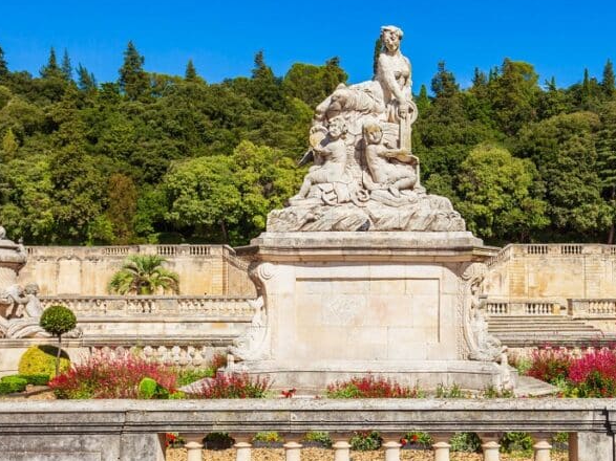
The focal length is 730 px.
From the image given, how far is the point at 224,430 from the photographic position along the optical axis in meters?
4.57

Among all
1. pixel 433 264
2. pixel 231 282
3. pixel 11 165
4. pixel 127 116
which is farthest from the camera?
pixel 127 116

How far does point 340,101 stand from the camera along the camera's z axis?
515 inches

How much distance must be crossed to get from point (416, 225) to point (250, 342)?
124 inches

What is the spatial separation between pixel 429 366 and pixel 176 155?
54.8 m

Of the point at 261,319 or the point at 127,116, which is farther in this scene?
the point at 127,116

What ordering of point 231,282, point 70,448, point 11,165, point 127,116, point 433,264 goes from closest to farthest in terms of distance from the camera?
point 70,448 < point 433,264 < point 231,282 < point 11,165 < point 127,116

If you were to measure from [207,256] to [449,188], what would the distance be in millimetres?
19735

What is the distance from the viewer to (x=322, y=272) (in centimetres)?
1150

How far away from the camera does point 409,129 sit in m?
13.4

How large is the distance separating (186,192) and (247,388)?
152 feet

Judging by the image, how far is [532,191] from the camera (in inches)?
2182

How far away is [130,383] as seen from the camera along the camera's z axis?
448 inches

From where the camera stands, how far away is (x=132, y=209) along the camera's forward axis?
58.0m

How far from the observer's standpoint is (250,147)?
187ft

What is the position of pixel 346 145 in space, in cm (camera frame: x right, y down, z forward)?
(68, -147, 1273)

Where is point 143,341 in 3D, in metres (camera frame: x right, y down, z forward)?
(-4.07, 2.76, 18.42)

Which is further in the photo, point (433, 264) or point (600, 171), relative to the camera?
point (600, 171)

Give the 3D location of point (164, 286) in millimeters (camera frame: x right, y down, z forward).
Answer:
(-8509, 3368, 44244)

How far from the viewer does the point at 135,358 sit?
1579 cm

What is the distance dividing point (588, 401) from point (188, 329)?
976 inches

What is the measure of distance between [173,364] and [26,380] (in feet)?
10.4
